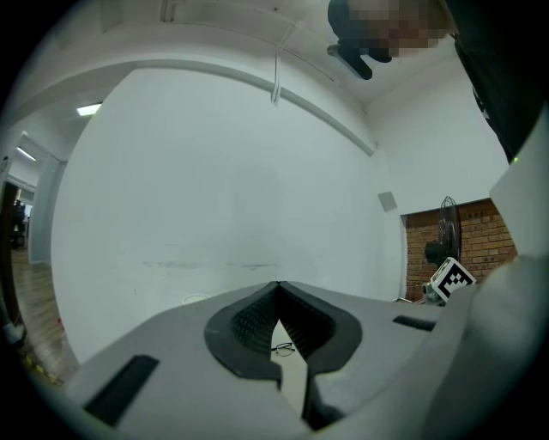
distance from the spot at (171, 245) to the spot at (219, 147), in m? Leave out the unit. -> 0.430
Let me know the depth of the spot at (225, 279). (in m) Leave out the unit. -> 0.432
From where the camera sits, does the spot at (171, 245) lie nearer than the spot at (238, 133)? True or false? -> true
Identify whichever of the spot at (280, 202) and the spot at (174, 271) lies farther from the camera. -> spot at (280, 202)
Looking at this photo, what's the depth of the spot at (219, 147), in m? Leave out the unit. -> 0.489
Give me the range from the camera to the spot at (175, 122). (in m) Leave out the unit. -> 0.406
Please estimate how far the spot at (225, 279) lies from the spot at (175, 122). (in m) Leave out the unit. -> 0.697
